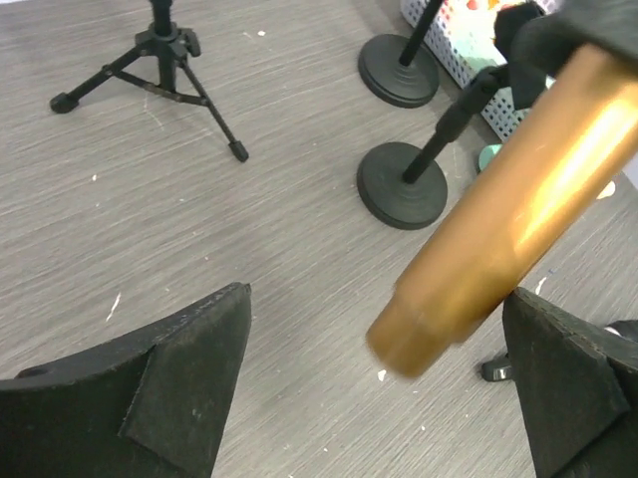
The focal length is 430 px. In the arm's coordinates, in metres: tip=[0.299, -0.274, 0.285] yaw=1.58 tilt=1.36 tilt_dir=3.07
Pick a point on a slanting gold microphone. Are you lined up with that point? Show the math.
Slanting gold microphone: at (605, 109)
Going straight down, the gripper lands at: (273, 393)
Error right in the picture ≈ 0.037 m
Error up in the picture ≈ 0.029 m
Picture right, in the arm's axes = (cos(yaw), sin(yaw)) = (cos(1.58), sin(1.58)) = (-0.009, 1.000)
Picture up, in the arm's axes = (-sin(yaw), cos(yaw)) = (-1.000, -0.009)
Move = error right × picture right + error up × picture up = 0.037 × (-0.009, 1.000) + 0.029 × (-1.000, -0.009) = (-0.029, 0.037) m
Goal = tip + move = (0.299, -0.274) + (-0.029, 0.037) = (0.270, -0.237) m
Length of the move = √((-0.029)² + 0.037²) = 0.047 m
Lined up (within 0.02 m)? 0.047 ≥ 0.02, so no
